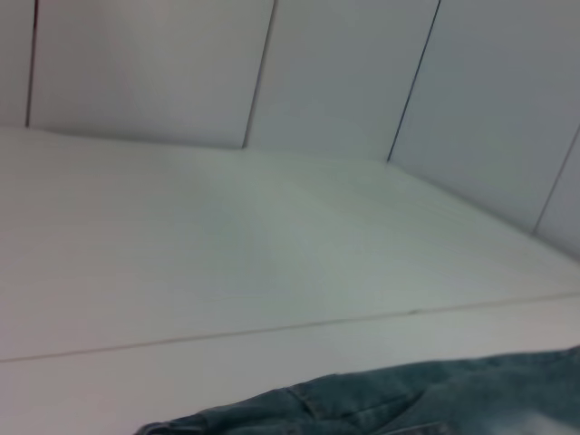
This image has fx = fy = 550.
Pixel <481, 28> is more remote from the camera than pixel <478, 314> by forty-five centimetres.
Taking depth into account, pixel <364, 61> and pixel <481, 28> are twenty-three centimetres apart.
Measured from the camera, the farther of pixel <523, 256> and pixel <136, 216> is pixel <523, 256>.
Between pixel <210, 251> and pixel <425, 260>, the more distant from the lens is pixel <425, 260>.
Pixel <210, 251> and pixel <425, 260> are thirty-one centimetres apart.
